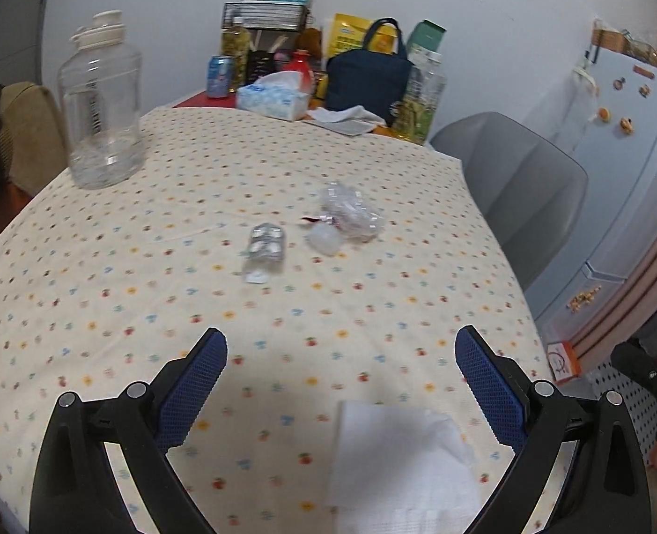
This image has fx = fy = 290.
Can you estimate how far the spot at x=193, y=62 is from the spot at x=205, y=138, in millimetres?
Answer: around 731 millimetres
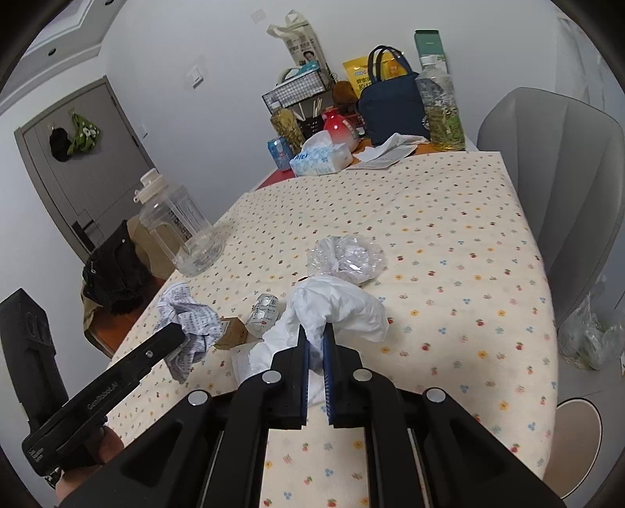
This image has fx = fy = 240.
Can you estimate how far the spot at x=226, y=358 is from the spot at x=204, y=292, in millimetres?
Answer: around 167 millimetres
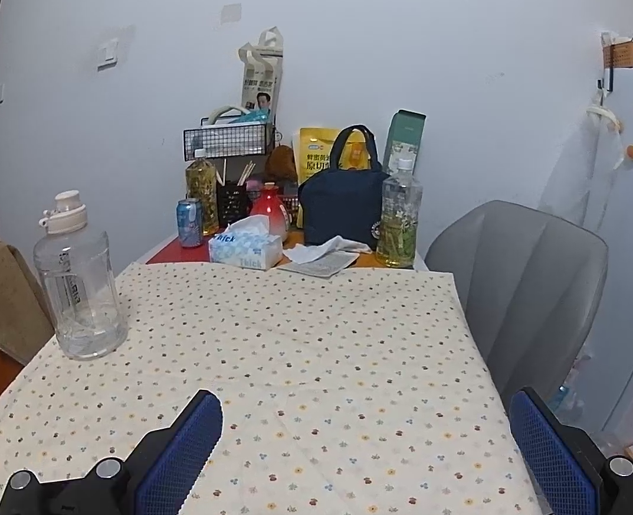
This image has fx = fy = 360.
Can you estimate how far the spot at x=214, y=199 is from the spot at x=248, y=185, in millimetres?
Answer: around 124 millimetres
